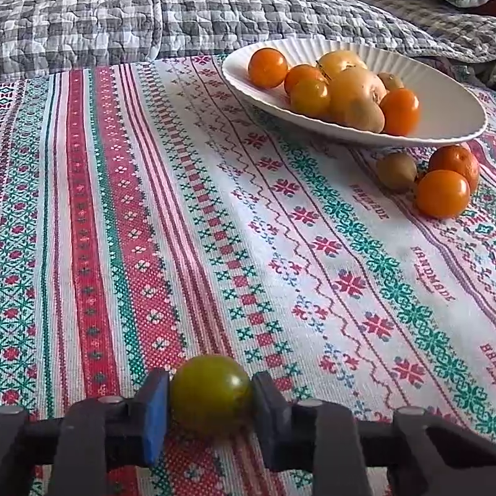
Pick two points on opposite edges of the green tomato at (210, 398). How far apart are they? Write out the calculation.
Physical size ≈ 2.7 cm
Opposite edges: (210, 355), (210, 436)
Size in the image = 436 - 355 = 81 px
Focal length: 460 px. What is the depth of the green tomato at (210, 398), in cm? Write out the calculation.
Distance = focal length × physical size / size in the image = 460 × 2.7 / 81 = 15.3 cm
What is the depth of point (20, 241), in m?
0.237
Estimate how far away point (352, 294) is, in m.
0.220
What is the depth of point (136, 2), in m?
0.422
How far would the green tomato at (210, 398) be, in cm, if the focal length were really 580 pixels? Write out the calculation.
Distance = focal length × physical size / size in the image = 580 × 2.7 / 81 = 19.3 cm
